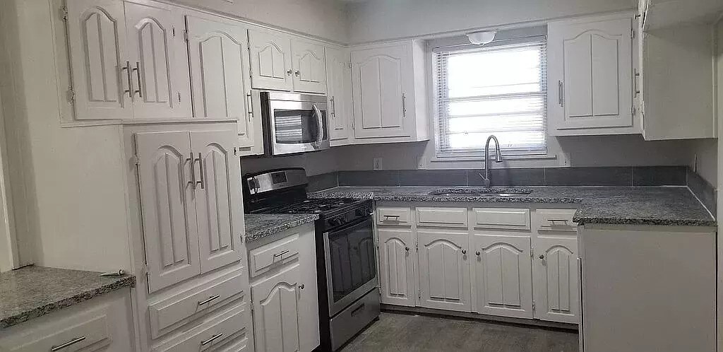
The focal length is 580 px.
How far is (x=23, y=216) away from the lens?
8.27 ft

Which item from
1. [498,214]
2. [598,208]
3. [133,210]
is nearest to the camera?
[133,210]

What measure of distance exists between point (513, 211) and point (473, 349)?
951 mm

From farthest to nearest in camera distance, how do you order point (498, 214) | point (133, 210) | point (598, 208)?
point (498, 214) > point (598, 208) > point (133, 210)

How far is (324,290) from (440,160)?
5.47ft

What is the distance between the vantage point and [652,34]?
281 centimetres

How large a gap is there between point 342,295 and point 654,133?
81.2 inches

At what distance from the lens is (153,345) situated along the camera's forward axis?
2.40m

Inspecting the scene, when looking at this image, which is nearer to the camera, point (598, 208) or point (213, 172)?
point (213, 172)

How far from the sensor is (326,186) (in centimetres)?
494

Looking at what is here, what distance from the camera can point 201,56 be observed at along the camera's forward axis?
10.4 ft

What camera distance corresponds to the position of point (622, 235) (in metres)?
2.79

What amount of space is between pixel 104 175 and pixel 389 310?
8.82 feet

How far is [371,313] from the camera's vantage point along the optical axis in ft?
13.8

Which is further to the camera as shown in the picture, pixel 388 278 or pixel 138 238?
pixel 388 278

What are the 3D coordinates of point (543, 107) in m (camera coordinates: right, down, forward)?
(1.38, -0.52, 4.41)

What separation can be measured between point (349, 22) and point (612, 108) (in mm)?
2104

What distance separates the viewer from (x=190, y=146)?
2.54 meters

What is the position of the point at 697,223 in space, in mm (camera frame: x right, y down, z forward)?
(1528, 217, 2637)

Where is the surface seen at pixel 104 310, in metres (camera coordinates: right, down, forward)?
(-0.97, 0.51, 2.20)

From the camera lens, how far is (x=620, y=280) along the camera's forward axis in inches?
111

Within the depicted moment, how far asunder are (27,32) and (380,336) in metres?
2.76

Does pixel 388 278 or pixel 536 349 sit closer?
pixel 536 349
